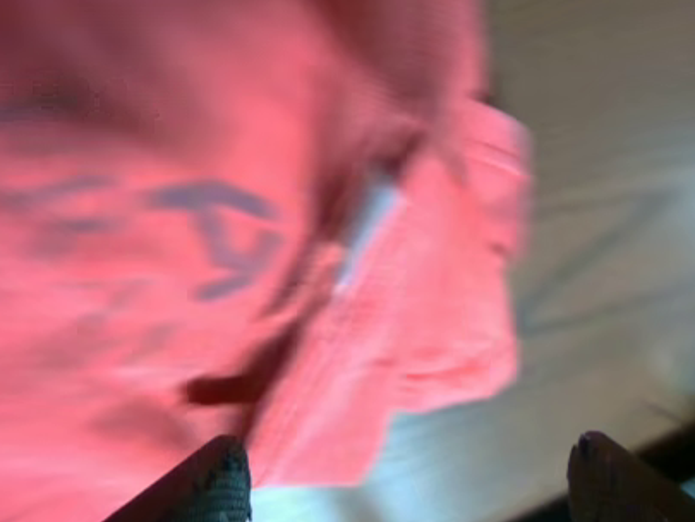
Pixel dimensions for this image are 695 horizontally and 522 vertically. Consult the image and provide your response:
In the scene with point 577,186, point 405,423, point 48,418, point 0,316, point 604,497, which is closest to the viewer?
point 604,497

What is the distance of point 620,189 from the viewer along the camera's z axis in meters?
0.25

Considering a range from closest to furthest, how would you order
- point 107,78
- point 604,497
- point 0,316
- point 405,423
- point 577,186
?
point 604,497, point 107,78, point 0,316, point 577,186, point 405,423

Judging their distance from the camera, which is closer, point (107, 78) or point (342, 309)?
point (107, 78)

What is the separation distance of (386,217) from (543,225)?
78 millimetres

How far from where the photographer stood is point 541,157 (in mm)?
230

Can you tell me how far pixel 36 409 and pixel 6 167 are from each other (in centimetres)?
9.1

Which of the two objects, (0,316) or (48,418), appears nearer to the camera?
(0,316)

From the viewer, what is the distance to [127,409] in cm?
22.6

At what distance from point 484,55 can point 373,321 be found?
117mm

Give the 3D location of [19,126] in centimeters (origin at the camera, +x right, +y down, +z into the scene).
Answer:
(-9.4, -3.9, 17.3)

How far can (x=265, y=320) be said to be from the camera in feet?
0.74

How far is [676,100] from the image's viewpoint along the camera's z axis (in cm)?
23.8

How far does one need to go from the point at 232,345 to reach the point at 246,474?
133 millimetres

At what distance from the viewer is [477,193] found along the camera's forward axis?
0.23m

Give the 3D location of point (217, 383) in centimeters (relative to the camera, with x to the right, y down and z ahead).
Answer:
(-5.2, 5.0, 23.3)

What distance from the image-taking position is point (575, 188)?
0.24 m

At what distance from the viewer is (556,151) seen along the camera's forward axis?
0.23 meters

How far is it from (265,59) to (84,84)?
53 millimetres

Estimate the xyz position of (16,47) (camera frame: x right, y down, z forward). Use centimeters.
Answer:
(-9.1, -5.9, 16.4)

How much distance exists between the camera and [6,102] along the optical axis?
16.9 centimetres

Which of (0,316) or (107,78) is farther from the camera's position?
(0,316)
